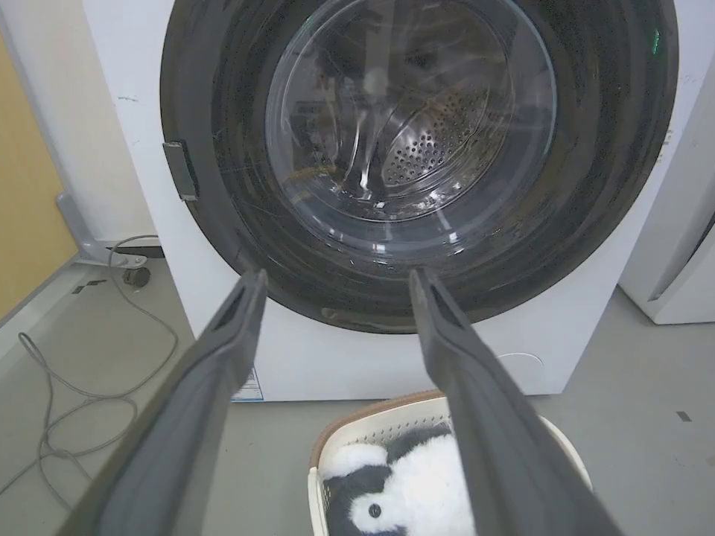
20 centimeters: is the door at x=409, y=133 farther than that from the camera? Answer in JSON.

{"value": true}

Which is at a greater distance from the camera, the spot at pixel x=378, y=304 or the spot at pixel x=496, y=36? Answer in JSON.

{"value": "spot at pixel x=378, y=304"}

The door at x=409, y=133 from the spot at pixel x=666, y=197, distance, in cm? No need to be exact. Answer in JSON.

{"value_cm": 65}

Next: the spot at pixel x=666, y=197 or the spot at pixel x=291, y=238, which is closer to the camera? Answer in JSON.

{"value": "spot at pixel x=291, y=238"}

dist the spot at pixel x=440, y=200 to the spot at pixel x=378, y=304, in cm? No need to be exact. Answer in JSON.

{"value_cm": 15}

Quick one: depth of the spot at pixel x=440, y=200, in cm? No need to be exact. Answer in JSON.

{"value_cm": 47}

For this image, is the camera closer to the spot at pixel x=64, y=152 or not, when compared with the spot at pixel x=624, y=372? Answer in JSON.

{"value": false}

